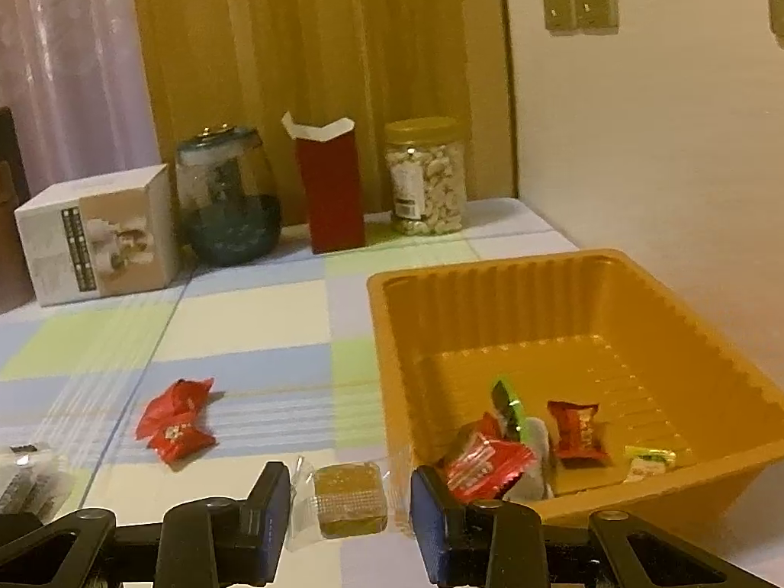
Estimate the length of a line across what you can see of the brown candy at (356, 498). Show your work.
Real size ≈ 1.7 cm
Edges: (316, 504), (385, 495)
Apparent size = √((385 - 316)² + (504 - 495)²) = 70 px
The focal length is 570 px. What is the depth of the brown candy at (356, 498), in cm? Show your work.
Distance from the camera = focal length × real size / apparent size = 570 × 1.7 / 70 = 13.8 cm
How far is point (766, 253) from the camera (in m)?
0.31
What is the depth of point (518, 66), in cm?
70.9
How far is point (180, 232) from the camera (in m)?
0.72
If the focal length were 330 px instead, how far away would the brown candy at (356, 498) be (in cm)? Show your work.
Distance from the camera = focal length × real size / apparent size = 330 × 1.7 / 70 = 8.0 cm
